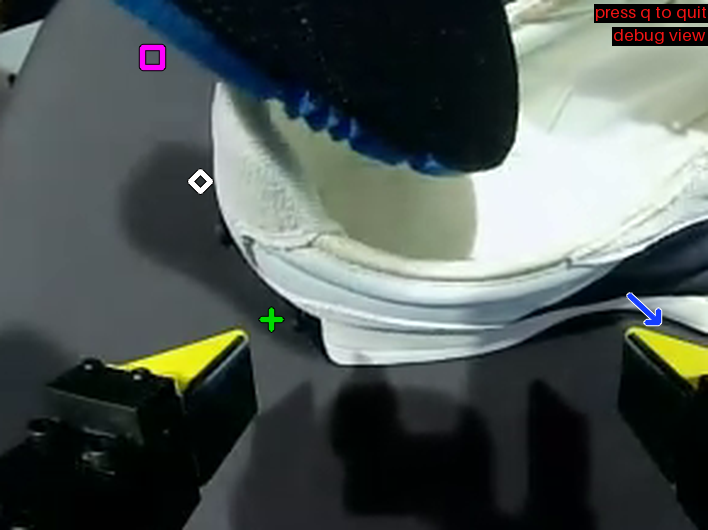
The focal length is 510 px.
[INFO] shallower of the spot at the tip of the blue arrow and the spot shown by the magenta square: The spot at the tip of the blue arrow.
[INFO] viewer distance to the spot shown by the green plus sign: 21.6 cm.
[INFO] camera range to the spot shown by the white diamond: 24.4 cm.
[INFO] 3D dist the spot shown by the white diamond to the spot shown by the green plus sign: 7.9 cm.
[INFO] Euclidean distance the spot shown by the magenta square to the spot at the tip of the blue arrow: 30.4 cm.
